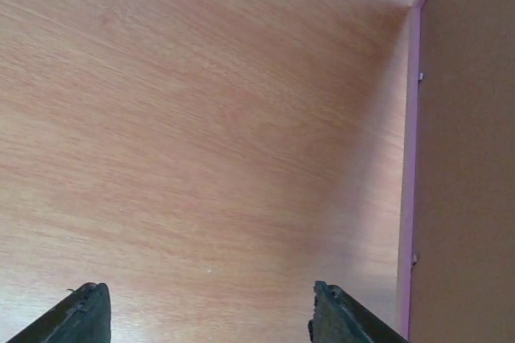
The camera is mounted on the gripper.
What distance is the brown board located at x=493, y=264 from the robot's fingertips?
Answer:
Close to 22.6 cm.
